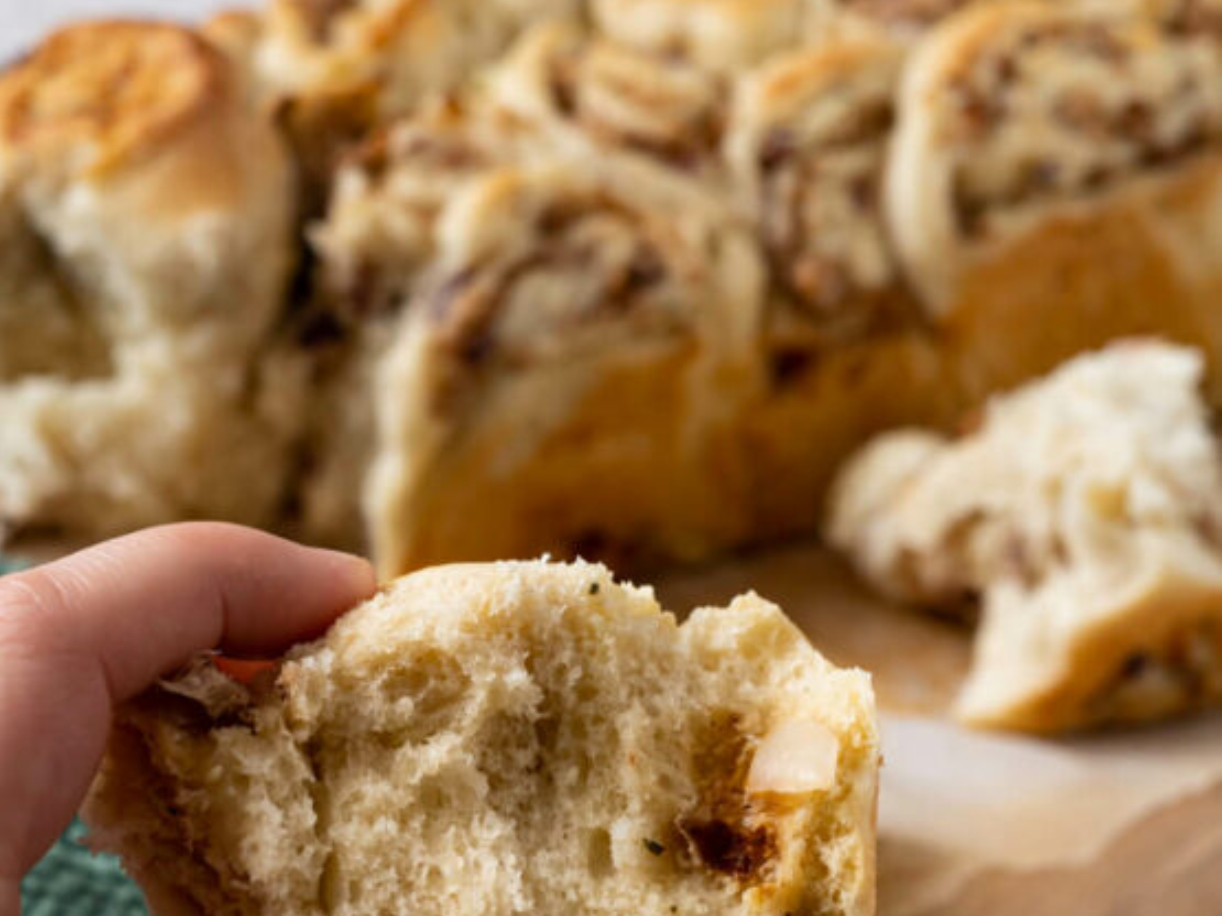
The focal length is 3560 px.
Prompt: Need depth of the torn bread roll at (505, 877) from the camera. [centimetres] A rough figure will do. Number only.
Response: 33

